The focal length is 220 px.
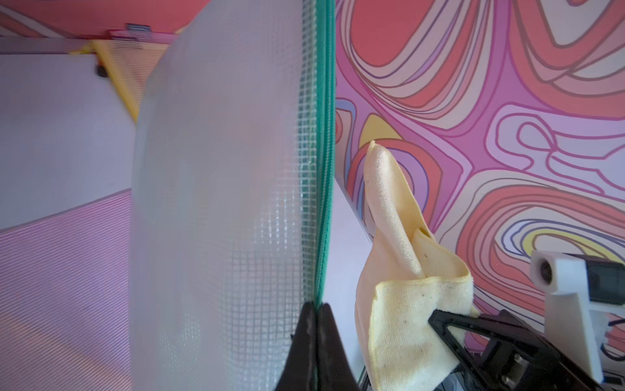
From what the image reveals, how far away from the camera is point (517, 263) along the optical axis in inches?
19.10

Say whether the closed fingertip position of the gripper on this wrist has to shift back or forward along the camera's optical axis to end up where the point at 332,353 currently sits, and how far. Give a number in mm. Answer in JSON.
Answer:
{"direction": "back", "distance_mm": 28}

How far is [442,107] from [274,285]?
501 millimetres

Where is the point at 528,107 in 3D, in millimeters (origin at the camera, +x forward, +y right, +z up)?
(380, 377, 140)

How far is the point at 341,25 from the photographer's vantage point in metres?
0.509

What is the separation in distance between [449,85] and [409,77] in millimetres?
81

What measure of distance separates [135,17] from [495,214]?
76.1cm

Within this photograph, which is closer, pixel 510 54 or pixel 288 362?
pixel 288 362

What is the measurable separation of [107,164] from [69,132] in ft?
0.171

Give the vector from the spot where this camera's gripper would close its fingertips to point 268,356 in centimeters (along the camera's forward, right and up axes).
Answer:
(0.4, -2.0, -2.0)

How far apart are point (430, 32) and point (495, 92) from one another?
0.160 metres

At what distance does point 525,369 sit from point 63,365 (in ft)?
1.444

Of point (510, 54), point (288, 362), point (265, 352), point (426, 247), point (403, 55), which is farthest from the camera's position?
point (403, 55)

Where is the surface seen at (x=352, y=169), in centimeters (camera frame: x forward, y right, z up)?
(64.1, 11.7, 6.4)

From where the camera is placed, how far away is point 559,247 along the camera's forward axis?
43.0cm

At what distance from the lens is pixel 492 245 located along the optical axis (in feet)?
1.641

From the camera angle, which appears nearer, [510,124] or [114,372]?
[114,372]

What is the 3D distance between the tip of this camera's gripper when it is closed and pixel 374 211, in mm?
171

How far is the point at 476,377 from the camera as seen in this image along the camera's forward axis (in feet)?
0.653

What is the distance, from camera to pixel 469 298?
0.688ft

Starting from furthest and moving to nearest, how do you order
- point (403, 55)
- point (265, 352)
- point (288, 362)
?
1. point (403, 55)
2. point (265, 352)
3. point (288, 362)

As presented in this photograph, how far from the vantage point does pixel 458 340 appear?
0.213 m

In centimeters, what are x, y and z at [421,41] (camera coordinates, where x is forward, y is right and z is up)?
(43.3, 21.6, 28.2)

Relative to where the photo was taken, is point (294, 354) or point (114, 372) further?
point (114, 372)

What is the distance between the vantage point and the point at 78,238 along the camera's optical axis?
256mm

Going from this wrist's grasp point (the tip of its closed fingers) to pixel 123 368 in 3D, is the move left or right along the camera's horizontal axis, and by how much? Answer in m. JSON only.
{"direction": "left", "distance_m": 0.217}

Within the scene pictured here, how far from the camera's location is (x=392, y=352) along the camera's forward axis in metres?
0.217
